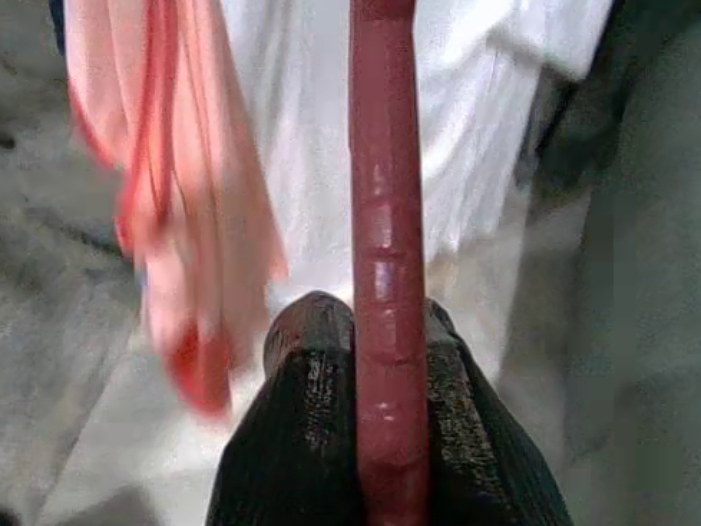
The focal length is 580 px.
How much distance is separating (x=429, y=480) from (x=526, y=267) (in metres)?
1.006

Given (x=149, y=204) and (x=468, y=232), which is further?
(x=468, y=232)

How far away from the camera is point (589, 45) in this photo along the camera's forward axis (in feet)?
2.308

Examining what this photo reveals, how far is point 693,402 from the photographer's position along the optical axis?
20.00 inches

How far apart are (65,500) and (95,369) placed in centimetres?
17.8

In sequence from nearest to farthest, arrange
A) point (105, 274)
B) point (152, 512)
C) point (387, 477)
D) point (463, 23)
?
point (387, 477)
point (463, 23)
point (152, 512)
point (105, 274)

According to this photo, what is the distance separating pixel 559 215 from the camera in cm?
110.2

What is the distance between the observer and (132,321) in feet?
2.763

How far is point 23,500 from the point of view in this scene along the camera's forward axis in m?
0.695

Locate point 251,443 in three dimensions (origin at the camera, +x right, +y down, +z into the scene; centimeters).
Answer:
(-1.1, 1.9, 6.1)

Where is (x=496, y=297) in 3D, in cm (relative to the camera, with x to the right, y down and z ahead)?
(24.0, 5.9, 97.4)

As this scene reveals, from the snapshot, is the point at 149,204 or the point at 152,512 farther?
the point at 152,512

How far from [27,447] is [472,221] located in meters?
0.784

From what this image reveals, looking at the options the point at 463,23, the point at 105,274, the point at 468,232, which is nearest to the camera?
the point at 463,23

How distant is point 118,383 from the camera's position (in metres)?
0.792

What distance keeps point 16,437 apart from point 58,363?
0.111 metres

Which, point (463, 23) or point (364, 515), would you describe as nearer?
point (364, 515)

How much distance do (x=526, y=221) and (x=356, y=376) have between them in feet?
3.488

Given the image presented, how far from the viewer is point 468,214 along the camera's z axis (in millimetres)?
1056

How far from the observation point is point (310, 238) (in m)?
0.763

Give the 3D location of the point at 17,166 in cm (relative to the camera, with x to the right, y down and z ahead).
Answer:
(-56.0, -16.1, 94.6)

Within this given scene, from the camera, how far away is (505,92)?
2.391 feet
